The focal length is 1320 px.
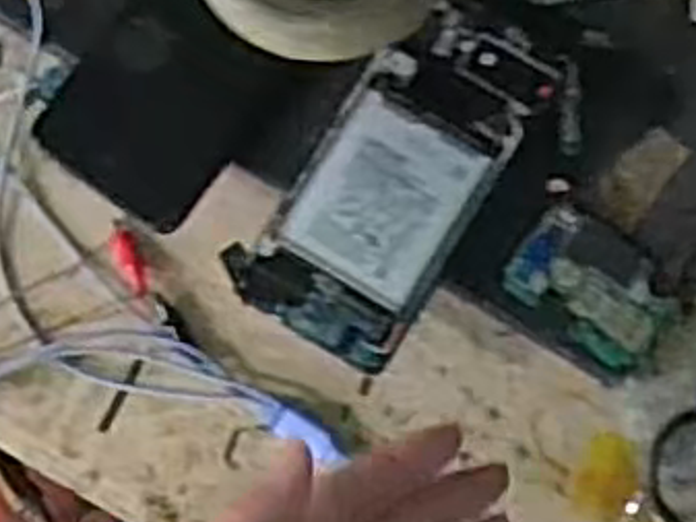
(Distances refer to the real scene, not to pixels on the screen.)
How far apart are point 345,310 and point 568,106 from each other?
0.133 metres

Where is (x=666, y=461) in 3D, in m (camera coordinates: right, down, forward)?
(0.138, 0.087, 0.563)

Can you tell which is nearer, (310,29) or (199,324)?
(310,29)

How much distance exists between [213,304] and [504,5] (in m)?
0.184

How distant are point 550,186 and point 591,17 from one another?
0.082m

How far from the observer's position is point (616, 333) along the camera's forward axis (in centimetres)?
55.5

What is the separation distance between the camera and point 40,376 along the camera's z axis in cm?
59.7

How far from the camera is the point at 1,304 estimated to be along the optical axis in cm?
59.8

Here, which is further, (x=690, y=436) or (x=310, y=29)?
(x=690, y=436)

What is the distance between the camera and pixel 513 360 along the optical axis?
0.579 metres

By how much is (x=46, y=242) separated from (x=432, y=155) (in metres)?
0.183

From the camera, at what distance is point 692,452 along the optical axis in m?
0.562

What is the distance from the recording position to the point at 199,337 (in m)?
0.593

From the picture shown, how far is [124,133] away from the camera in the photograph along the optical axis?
569 mm

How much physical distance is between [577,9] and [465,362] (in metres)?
0.165

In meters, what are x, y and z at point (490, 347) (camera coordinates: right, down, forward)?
(0.063, 0.038, 0.580)

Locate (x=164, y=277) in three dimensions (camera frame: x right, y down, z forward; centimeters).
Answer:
(-8.2, 0.8, 59.6)

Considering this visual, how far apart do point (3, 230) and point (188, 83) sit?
0.112 m

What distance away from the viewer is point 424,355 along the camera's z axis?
58.0 centimetres

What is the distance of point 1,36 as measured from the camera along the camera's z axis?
24.42 inches
